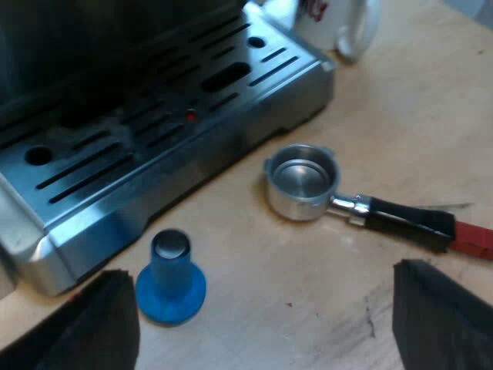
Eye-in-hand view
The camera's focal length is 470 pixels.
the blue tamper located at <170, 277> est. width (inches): 1.9
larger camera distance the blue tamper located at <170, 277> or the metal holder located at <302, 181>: metal holder
